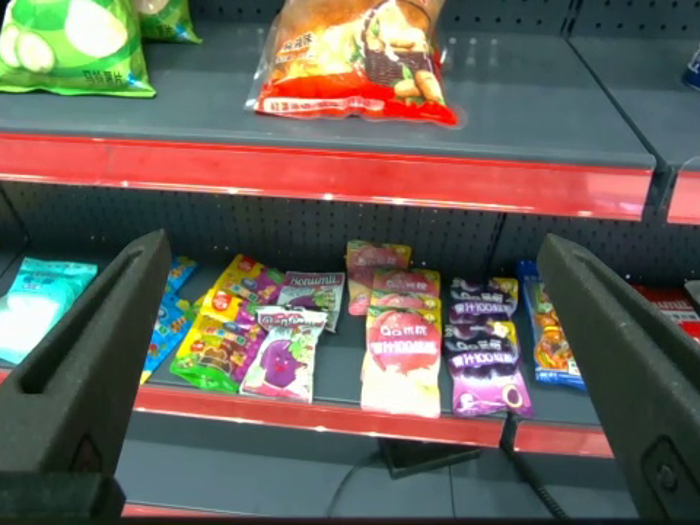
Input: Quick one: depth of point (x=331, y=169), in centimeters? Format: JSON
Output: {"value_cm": 39.0}
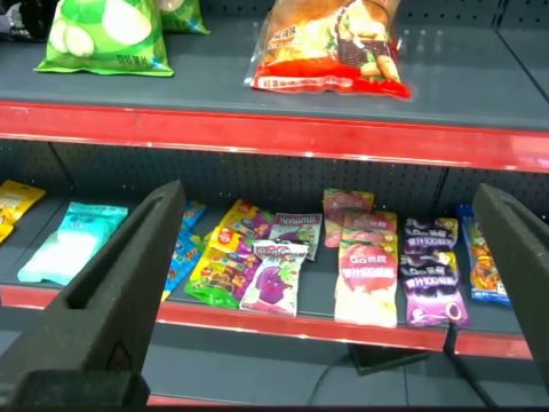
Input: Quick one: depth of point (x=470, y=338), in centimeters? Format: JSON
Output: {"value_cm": 63.6}
